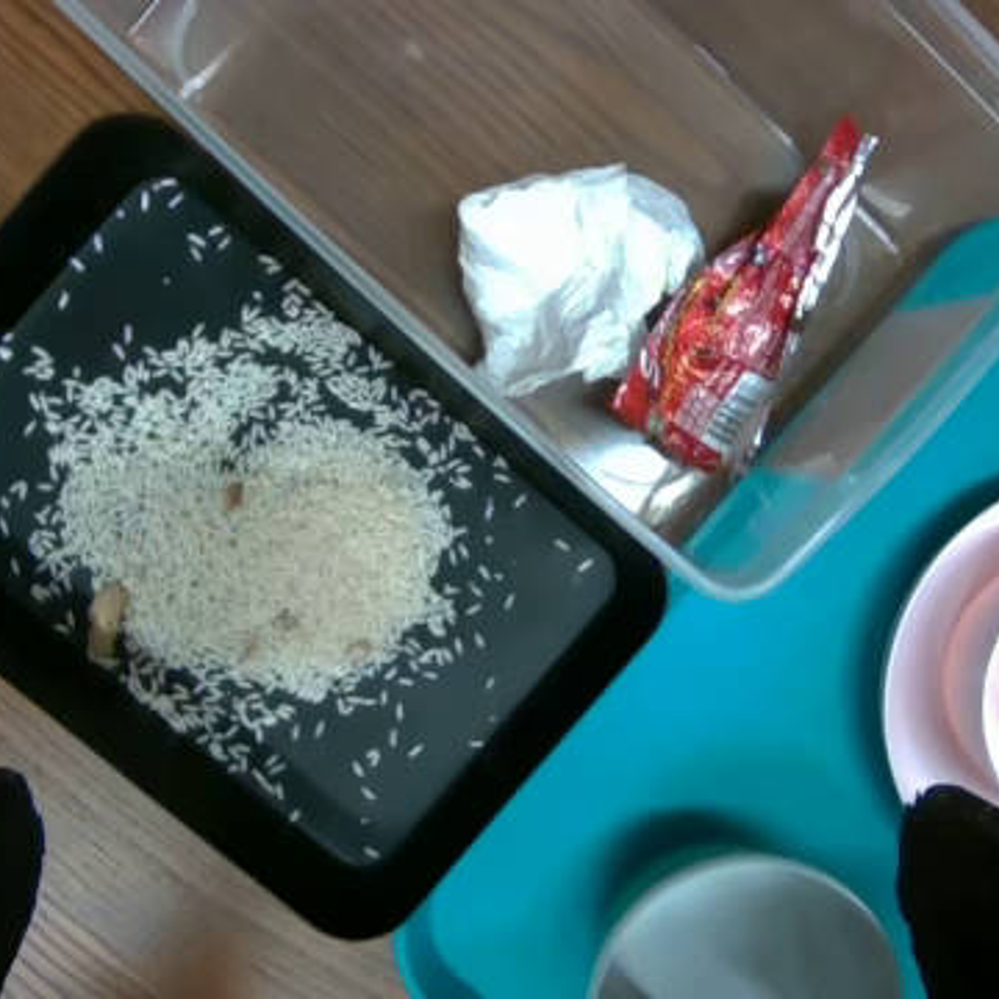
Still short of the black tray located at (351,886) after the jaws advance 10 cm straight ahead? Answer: yes
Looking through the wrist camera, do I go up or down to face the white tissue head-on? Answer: up
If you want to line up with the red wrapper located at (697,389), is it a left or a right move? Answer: right
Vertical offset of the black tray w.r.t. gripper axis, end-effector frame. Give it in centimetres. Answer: down 22.3 cm
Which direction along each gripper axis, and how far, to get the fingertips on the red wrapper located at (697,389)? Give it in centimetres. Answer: right 8.0 cm, down 3.5 cm, forward 24.2 cm
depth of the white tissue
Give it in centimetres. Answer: 31.0 cm
